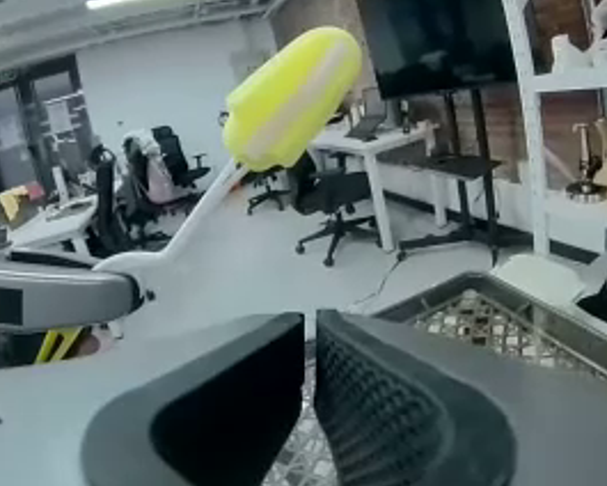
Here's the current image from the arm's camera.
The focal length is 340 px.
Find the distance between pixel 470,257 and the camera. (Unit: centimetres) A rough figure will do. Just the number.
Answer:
197
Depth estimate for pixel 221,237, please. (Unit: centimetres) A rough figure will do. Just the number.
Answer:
334
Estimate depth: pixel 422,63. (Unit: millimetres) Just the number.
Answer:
1548
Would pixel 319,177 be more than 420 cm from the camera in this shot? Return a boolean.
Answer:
False
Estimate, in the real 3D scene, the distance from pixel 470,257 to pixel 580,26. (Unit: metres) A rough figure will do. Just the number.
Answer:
1.37
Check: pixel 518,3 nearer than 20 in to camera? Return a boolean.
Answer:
False
